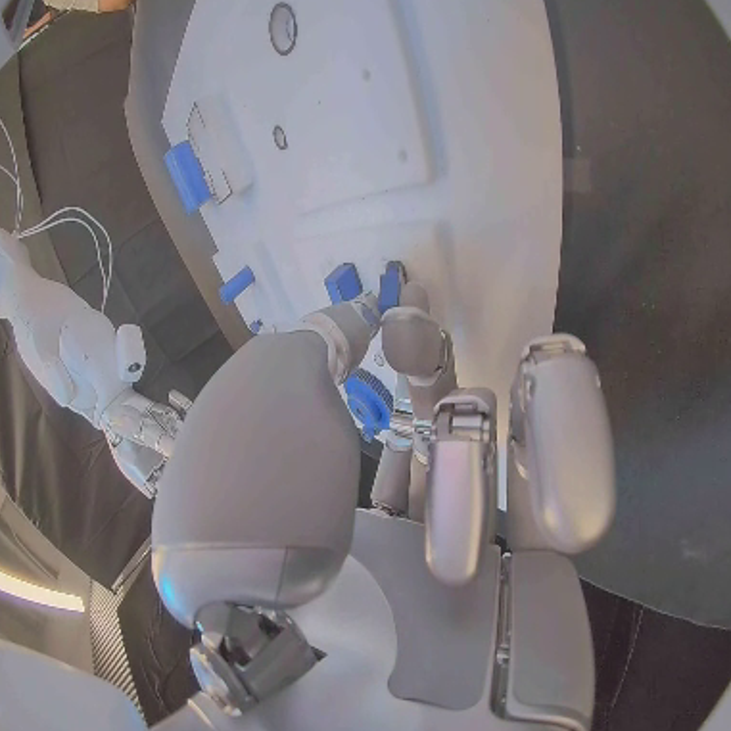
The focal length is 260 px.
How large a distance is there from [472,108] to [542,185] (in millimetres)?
33

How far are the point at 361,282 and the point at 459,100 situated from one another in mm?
100

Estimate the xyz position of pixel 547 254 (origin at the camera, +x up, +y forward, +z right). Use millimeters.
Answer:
(35, 85, 71)

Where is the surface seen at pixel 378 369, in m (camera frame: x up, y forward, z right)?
(-0.002, 0.212, 0.011)

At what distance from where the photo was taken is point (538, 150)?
68 mm

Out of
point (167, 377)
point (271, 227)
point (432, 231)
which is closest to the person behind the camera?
point (432, 231)

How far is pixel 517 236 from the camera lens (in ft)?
0.294

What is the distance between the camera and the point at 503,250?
0.096 metres

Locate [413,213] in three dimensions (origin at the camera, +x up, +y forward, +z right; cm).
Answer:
(5.7, 11.4, 2.3)

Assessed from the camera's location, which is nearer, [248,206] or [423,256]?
[423,256]

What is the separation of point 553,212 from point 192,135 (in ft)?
0.892

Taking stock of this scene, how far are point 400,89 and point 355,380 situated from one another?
0.585 feet

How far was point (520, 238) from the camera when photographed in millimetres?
89

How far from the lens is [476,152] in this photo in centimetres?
8.2

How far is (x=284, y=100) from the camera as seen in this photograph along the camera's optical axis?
11.6 cm

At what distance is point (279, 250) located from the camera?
0.684ft

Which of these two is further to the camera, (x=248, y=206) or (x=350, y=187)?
(x=248, y=206)

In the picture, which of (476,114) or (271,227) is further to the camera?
(271,227)

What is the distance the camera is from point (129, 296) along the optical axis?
0.729 metres

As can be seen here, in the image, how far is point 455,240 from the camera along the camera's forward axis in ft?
0.354

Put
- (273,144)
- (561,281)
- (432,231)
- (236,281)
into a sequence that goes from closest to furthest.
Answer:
(561,281) → (432,231) → (273,144) → (236,281)

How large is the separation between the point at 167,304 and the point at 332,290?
99.7cm

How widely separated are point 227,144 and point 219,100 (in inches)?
1.27
